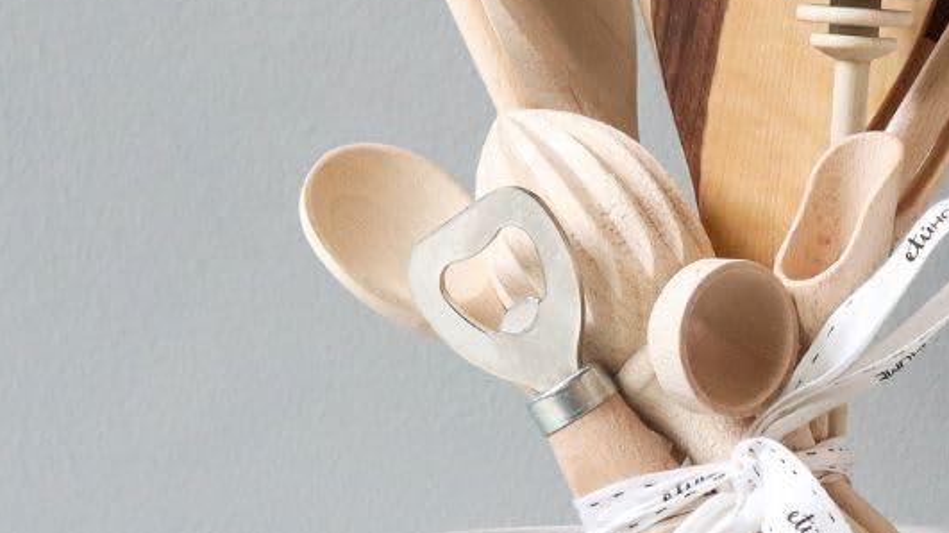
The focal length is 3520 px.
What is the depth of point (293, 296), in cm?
105.6
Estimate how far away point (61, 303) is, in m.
1.056
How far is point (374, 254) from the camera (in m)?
0.916
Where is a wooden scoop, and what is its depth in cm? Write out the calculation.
Pixel: (719, 340)
Edge pixels: (631, 396), (790, 294)
Span in the image = sqrt((790 - 631)^2 + (396 - 294)^2) = 189 px
True span ≈ 4.6 cm
Distance = focal length * true span / span in the image = 3520 * 4.6 / 189 = 85.7 cm
